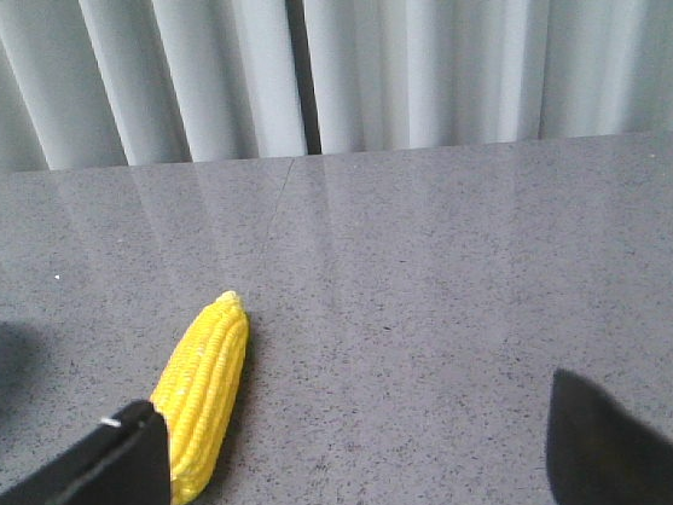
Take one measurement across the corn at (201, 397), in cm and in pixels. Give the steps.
Physical size ≈ 4.8 cm
Endpoints: (158, 385), (232, 407)
Size in pixels = √((232 − 158)² + (407 − 385)²) = 77 px
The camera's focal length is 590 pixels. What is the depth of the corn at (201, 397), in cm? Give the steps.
Depth = focal length × physical size ÷ size in pixels = 590 × 4.8 ÷ 77 = 36.8 cm
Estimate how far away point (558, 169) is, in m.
0.664
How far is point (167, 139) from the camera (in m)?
0.798
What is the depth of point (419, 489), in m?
0.340
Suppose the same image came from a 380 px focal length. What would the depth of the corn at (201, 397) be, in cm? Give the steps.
Depth = focal length × physical size ÷ size in pixels = 380 × 4.8 ÷ 77 = 23.7 cm
